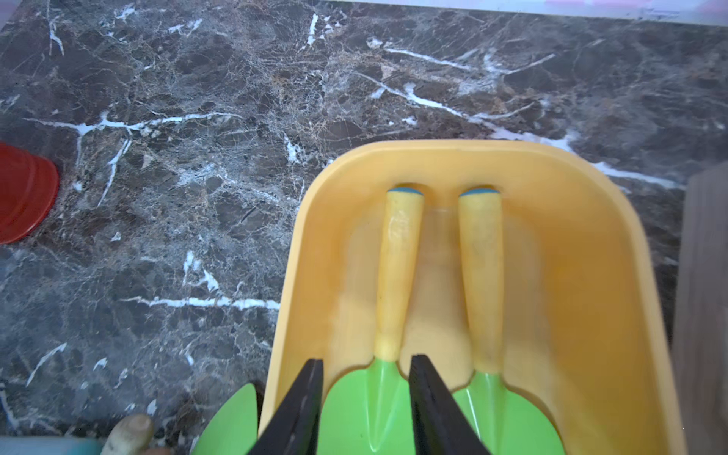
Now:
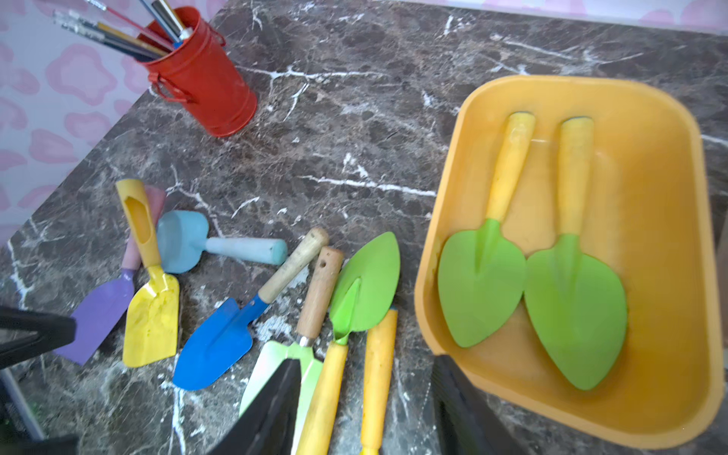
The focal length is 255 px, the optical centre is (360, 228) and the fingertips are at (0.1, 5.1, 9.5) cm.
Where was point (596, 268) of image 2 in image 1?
[526, 413]
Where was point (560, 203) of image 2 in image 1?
[470, 323]
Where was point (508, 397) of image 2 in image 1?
out of view
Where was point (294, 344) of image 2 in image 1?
out of view
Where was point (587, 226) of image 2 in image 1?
[508, 344]
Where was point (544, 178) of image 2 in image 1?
[448, 267]
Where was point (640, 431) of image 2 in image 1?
out of view
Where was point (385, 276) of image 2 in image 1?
out of view
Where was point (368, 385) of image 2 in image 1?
out of view
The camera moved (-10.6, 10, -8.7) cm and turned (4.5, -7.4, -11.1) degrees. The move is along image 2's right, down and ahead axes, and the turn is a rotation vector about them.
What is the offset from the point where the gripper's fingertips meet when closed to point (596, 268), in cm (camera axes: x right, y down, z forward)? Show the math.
In image 1: (526, 413)
Lens distortion: small
Without the rotation = (526, 413) rotated by (-4.5, 7.4, 11.1) degrees = (543, 503)
Shift in y = 503 - 268 = 235 px
Pixels from centre = 503 - 228 = 275 px
Depth = (focal length * move down - pixels from centre * move ahead) / shift = (255 * 10 - 275 * (-8.7)) / 235 = (2550 - (-2392.5)) / 235 = 4942.5 / 235 = 21.0 cm
Right of the camera ~ 19.5 cm
Down from the camera ~ 3.1 cm
From the fingertips = (right, down, depth) - fingertips = (19.5, 3.1, 21.0) - (0.1, 5.1, 9.5) = (19.4, -2.0, 11.5) cm
Is that point where the fingertips would close? no
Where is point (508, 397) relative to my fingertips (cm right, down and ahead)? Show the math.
In image 1: out of view, so can't triangulate
Estimated depth ~ 14.9 cm
Right of the camera ~ 8.7 cm
Down from the camera ~ 9.3 cm
From the fingertips = (right, down, depth) - fingertips = (8.7, 9.3, 14.9) - (0.1, 5.1, 9.5) = (8.6, 4.2, 5.4) cm
Is that point where the fingertips would close? no
